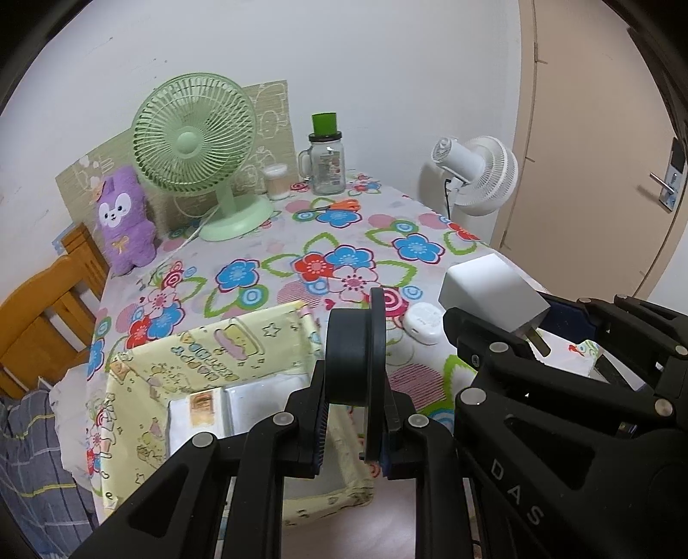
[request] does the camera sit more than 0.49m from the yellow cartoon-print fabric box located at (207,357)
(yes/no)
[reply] no
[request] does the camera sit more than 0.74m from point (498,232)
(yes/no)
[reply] yes
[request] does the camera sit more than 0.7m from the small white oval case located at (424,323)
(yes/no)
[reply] no
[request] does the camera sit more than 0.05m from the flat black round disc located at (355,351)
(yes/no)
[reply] yes
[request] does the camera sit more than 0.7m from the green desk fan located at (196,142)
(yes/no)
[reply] no
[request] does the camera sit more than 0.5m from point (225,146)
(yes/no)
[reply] no
